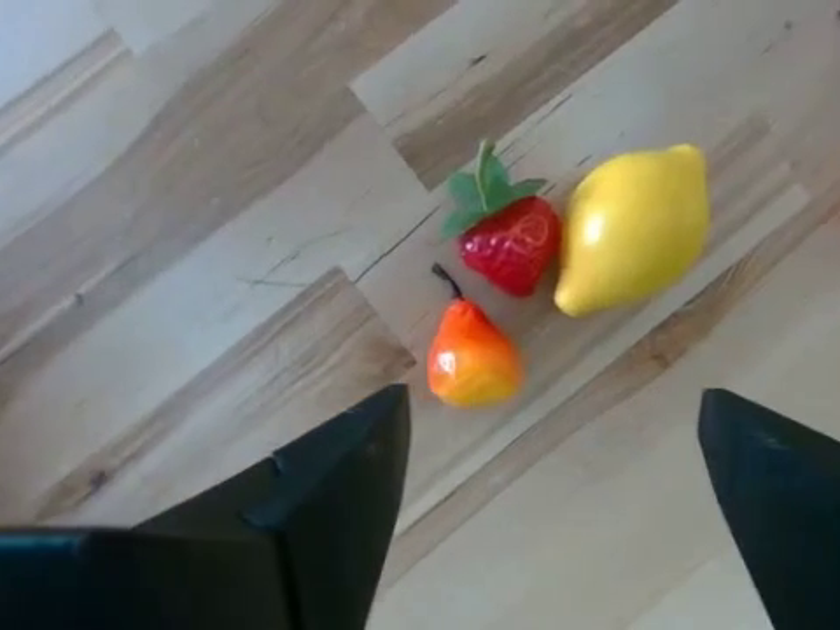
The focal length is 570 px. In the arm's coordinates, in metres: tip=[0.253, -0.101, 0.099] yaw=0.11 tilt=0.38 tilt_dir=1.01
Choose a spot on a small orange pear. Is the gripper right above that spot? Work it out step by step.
Small orange pear: at (469, 356)
Where the gripper would land: (480, 368)
Offset right in the image ≈ -0.004 m
Offset up in the image ≈ 0.004 m
Image right, in the arm's axes = (cos(yaw), sin(yaw)) = (cos(0.11), sin(0.11)) = (0.994, 0.110)
Image up, in the arm's axes = (-sin(yaw), cos(yaw)) = (-0.110, 0.994)
Move = offset right × image right + offset up × image up = -0.004 × (0.994, 0.110) + 0.004 × (-0.110, 0.994) = (-0.004, 0.004) m
New position = tip + move = (0.253, -0.101) + (-0.004, 0.004) = (0.249, -0.097) m
Length of the move = √((-0.004)² + 0.004²) = 0.006 m
Lined up (within 0.02 m)? 0.006 < 0.02, so yes
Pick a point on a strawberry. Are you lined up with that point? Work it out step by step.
Strawberry: at (510, 237)
Where the gripper would land: (480, 368)
Offset right in the image ≈ 0.007 m
Offset up in the image ≈ 0.040 m
Image right, in the arm's axes = (cos(yaw), sin(yaw)) = (cos(0.11), sin(0.11)) = (0.994, 0.110)
Image up, in the arm's axes = (-sin(yaw), cos(yaw)) = (-0.110, 0.994)
Move = offset right × image right + offset up × image up = 0.007 × (0.994, 0.110) + 0.040 × (-0.110, 0.994) = (0.003, 0.041) m
New position = tip + move = (0.253, -0.101) + (0.003, 0.041) = (0.256, -0.060) m
Length of the move = √(0.003² + 0.041²) = 0.041 m
Lined up (within 0.02 m)? 0.041 ≥ 0.02, so no
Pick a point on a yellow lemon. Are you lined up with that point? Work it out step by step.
Yellow lemon: at (634, 223)
Where the gripper would land: (480, 368)
Offset right in the image ≈ 0.042 m
Offset up in the image ≈ 0.045 m
Image right, in the arm's axes = (cos(yaw), sin(yaw)) = (cos(0.11), sin(0.11)) = (0.994, 0.110)
Image up, in the arm's axes = (-sin(yaw), cos(yaw)) = (-0.110, 0.994)
Move = offset right × image right + offset up × image up = 0.042 × (0.994, 0.110) + 0.045 × (-0.110, 0.994) = (0.037, 0.049) m
New position = tip + move = (0.253, -0.101) + (0.037, 0.049) = (0.290, -0.052) m
Length of the move = √(0.037² + 0.049²) = 0.061 m
Lined up (within 0.02 m)? 0.061 ≥ 0.02, so no
